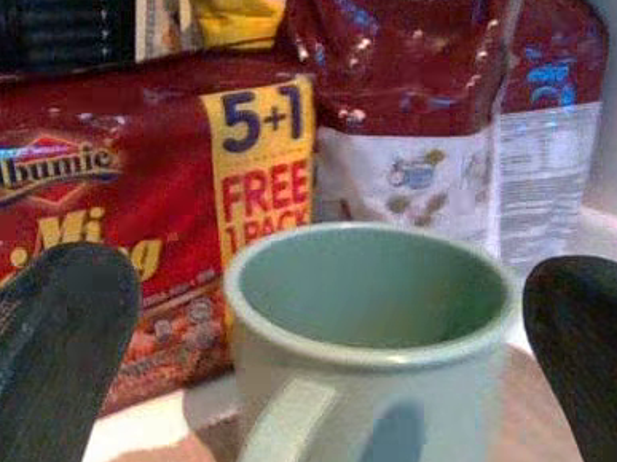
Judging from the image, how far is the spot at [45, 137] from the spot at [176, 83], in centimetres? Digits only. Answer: 5.8
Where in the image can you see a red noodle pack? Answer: [48, 231]
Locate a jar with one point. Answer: not in view
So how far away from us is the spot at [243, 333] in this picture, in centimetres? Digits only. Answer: 17.3
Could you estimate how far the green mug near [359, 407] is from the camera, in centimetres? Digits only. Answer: 16.1
